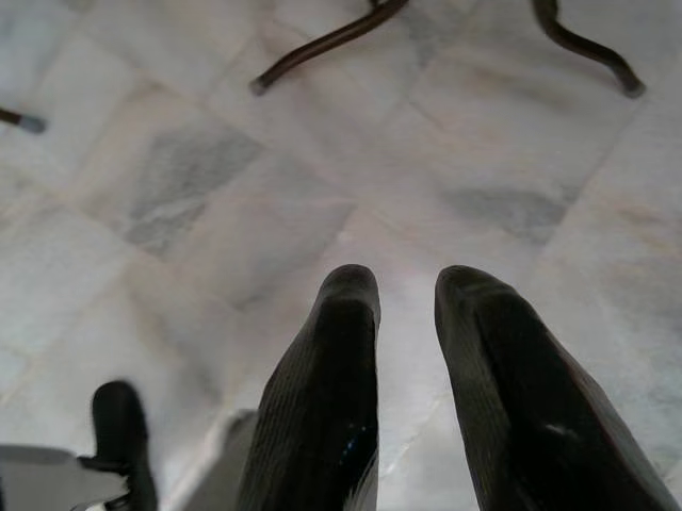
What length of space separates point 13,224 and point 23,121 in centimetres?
18.8

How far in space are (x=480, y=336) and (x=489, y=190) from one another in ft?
2.214

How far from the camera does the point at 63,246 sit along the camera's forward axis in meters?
0.681

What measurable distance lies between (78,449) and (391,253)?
1.797ft

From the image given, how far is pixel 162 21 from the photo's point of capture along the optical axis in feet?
2.704

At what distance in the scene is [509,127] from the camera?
2.429 ft

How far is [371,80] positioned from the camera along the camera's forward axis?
2.439ft

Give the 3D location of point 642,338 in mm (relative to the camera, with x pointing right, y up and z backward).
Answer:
(455, -131, -651)

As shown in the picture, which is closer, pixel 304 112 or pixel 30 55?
pixel 304 112

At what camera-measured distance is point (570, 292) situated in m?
0.661

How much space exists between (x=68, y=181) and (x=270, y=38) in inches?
16.87

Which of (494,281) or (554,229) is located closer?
(494,281)

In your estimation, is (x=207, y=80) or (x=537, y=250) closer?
(x=537, y=250)

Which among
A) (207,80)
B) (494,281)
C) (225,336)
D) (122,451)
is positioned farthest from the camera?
(207,80)

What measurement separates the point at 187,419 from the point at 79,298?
0.254 m

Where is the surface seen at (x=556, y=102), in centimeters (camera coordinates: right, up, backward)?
(38.3, 26.7, -76.5)

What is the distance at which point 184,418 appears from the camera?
0.631m

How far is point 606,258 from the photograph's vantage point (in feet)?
2.202

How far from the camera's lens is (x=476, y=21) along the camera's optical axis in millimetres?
808

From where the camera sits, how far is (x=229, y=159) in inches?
27.79

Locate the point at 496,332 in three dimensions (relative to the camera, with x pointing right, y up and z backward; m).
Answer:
(0.024, -0.012, -0.066)

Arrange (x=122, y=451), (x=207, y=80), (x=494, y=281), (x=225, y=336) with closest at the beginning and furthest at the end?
(x=494, y=281) → (x=122, y=451) → (x=225, y=336) → (x=207, y=80)

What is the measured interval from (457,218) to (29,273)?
684 mm
